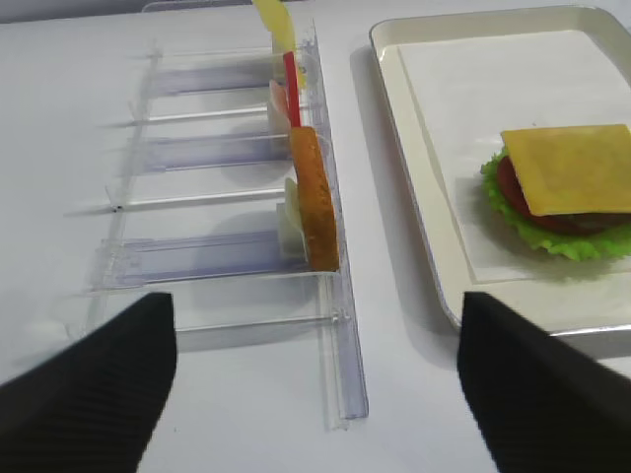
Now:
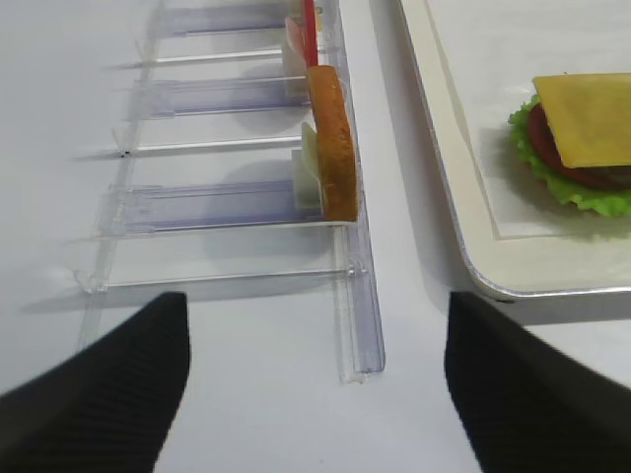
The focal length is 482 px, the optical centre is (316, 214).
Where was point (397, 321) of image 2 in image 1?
[380, 367]
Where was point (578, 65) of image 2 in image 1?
[544, 117]
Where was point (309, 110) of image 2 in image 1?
[291, 166]
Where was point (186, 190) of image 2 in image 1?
[176, 243]
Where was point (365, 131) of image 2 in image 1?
[347, 182]
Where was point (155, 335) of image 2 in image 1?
on the gripper
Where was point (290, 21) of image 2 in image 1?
[274, 83]
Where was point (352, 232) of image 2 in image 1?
[335, 280]
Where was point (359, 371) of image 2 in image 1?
[344, 417]
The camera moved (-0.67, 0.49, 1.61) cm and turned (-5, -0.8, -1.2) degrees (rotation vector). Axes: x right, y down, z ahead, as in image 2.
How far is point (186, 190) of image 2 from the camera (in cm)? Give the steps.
Match in image 1: (176, 243)
Lens distortion: small
Corrected for the turn = (176, 243) rotated by (5, 0.8, 1.2) degrees = (183, 198)
Parallax in y = 198 - 190 = 8 px, too small to triangulate
Estimated depth: about 35.9 cm
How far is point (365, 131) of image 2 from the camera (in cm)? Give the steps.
Match in image 1: (347, 182)
Lens distortion: small
Corrected for the turn = (347, 182) rotated by (5, 0.8, 1.2) degrees = (355, 140)
Parallax in x = 355 - 365 = -10 px
Pixels from centre = 355 - 316 = 39 px
Depth = (focal length * move right - pixels from centre * move ahead) / parallax = (482 * (-0.67) - 39 * 1.61) / (-10) = (-322.94 - 62.79) / (-10) = -385.73 / (-10) = 38.6 cm
